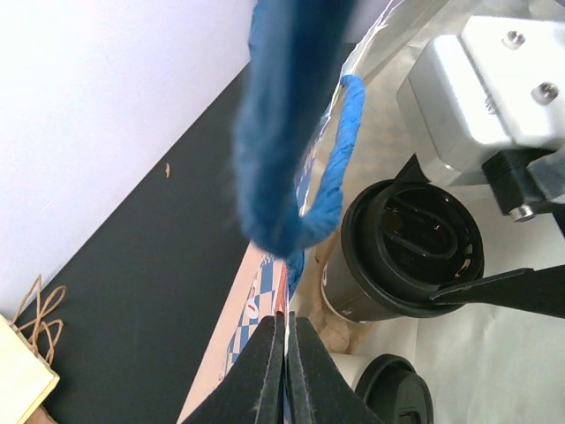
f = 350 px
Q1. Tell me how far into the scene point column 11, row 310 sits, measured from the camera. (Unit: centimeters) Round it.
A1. 57 cm

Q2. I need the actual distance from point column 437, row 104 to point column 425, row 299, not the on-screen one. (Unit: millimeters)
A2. 120 mm

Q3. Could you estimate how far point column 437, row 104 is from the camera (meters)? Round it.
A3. 0.10 m

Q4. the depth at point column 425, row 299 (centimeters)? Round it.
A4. 19 cm

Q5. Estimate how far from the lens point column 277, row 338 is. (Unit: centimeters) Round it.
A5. 8 cm

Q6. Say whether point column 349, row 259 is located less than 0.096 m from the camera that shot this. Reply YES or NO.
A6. NO

